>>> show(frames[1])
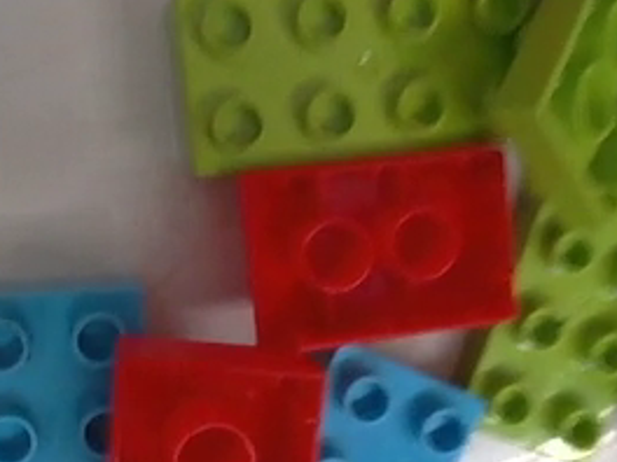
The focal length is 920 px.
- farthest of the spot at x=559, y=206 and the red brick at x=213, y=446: the spot at x=559, y=206
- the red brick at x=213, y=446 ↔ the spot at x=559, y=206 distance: 3.1 in
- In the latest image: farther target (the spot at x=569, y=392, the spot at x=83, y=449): the spot at x=569, y=392
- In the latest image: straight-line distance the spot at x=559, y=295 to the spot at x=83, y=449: 3.8 in
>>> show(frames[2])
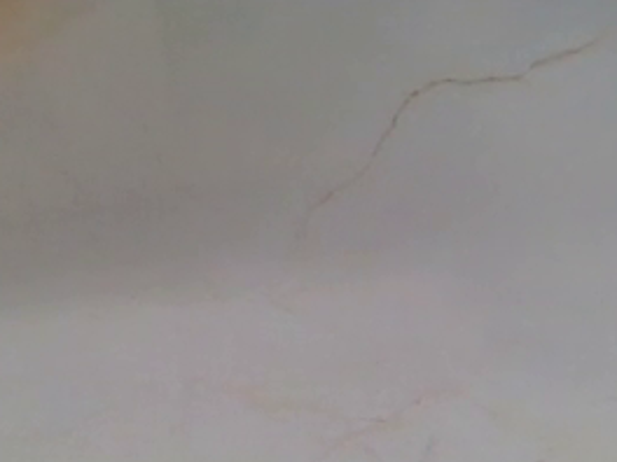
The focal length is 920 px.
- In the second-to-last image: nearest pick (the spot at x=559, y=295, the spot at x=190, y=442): the spot at x=190, y=442
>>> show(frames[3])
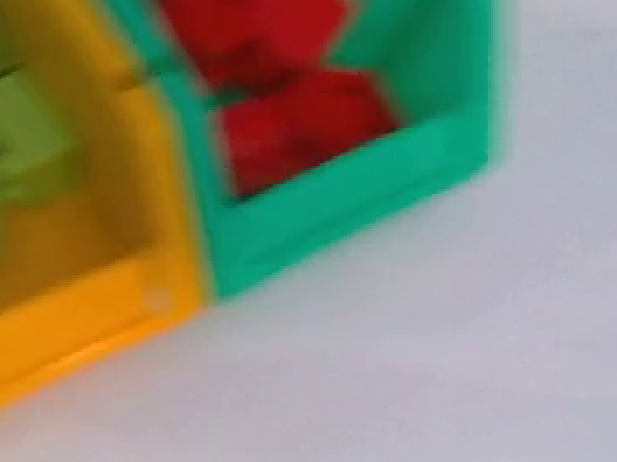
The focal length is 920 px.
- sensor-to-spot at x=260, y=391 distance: 12.1 in
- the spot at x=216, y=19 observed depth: 12.5 in
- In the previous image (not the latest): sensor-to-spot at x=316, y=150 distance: 12.1 in
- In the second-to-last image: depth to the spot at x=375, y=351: 11.4 in
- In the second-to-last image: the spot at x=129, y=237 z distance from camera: 11.5 in
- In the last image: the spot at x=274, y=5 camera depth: 12.9 in
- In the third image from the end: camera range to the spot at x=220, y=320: 7.0 in
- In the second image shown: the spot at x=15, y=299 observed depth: 11.1 in
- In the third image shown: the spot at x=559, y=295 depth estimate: 14.0 in
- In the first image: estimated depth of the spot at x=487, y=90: 6.5 in
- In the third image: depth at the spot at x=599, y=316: 14.0 in
